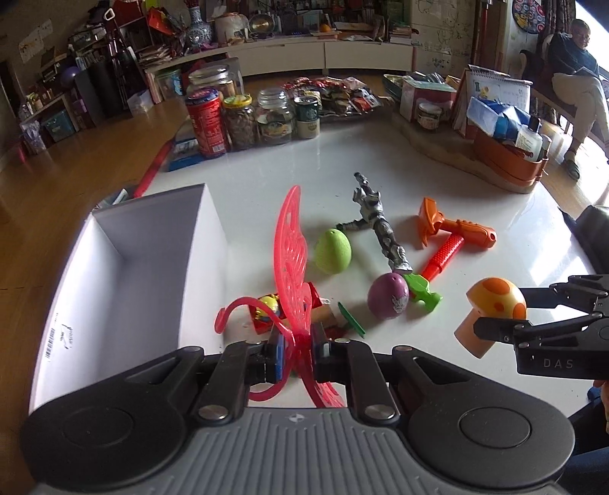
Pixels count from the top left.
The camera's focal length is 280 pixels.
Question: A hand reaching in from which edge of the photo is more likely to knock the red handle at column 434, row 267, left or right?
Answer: Right.

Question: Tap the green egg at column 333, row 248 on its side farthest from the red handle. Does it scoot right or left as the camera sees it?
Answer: Right.

